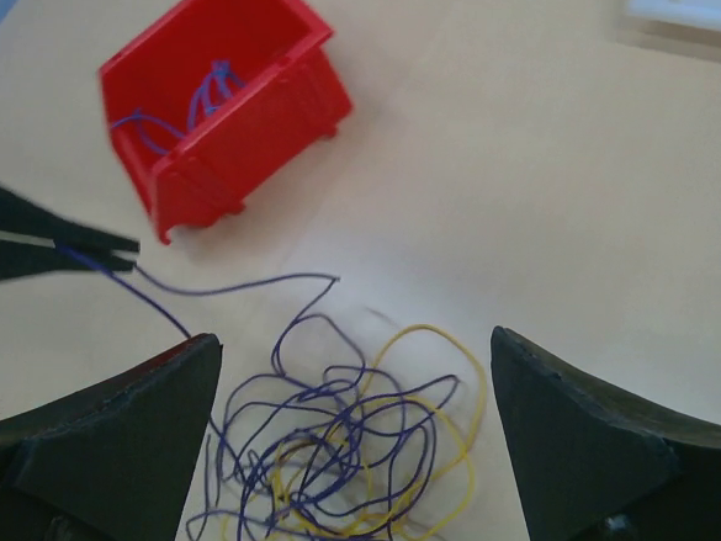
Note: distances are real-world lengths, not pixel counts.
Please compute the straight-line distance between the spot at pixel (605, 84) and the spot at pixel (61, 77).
0.504 m
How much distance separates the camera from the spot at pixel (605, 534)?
0.076 m
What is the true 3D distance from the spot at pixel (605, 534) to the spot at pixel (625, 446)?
0.018 m
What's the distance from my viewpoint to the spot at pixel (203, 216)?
0.360 m
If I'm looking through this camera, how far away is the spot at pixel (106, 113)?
0.371 m
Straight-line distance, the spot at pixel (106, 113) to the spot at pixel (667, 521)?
0.416 m
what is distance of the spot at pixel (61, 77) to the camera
0.498 m
